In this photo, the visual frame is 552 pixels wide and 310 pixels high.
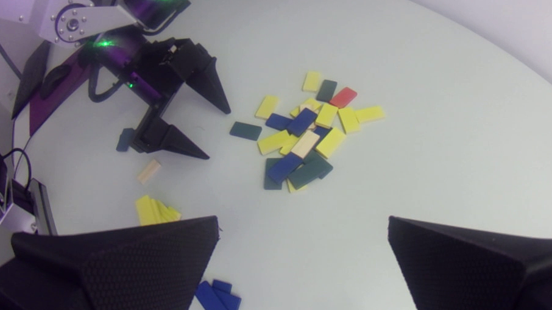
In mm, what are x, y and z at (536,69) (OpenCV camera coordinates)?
(562, -190, 386)

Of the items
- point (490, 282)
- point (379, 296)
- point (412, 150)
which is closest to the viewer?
point (490, 282)

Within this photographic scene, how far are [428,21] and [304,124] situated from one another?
0.40m

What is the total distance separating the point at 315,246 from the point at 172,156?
23.8 centimetres

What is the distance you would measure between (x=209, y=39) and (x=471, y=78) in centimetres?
51.6

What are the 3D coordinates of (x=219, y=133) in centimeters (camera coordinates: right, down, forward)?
(-8.3, -3.1, 39.9)

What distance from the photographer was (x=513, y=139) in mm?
316

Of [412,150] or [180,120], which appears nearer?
[412,150]

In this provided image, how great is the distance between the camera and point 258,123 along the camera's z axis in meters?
0.40

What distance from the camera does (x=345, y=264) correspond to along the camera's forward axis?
0.28 meters

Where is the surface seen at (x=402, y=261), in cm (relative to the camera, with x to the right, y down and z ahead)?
(4.8, 4.2, 9.4)

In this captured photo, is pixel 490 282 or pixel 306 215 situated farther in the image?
pixel 306 215

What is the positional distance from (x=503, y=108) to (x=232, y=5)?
62.3 cm

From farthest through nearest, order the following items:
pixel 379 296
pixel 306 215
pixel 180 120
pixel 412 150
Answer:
1. pixel 180 120
2. pixel 412 150
3. pixel 306 215
4. pixel 379 296

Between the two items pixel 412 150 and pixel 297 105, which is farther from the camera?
pixel 297 105

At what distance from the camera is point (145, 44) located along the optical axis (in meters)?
0.27

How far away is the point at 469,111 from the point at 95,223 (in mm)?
603

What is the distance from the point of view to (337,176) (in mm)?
336

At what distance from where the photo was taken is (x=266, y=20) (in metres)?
0.54

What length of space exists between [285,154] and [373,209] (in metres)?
0.13

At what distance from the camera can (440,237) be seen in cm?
6.9

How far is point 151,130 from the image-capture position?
28.4 cm

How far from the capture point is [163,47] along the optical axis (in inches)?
10.38
